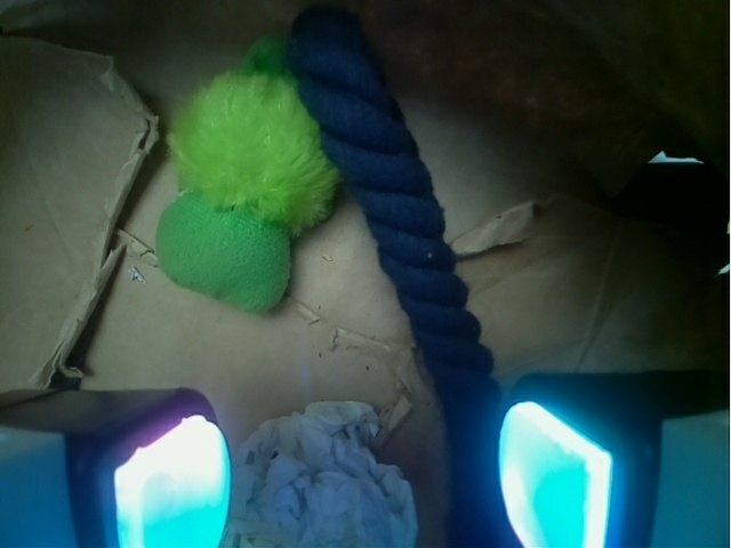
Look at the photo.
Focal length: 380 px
1. Camera-to-surface at x=182, y=150 range?
approx. 8.7 centimetres
2. distance from camera to the surface at x=567, y=170?
approx. 10.2 centimetres
3. How much distance separates the camera from the surface at x=479, y=91?
approx. 10.1 centimetres
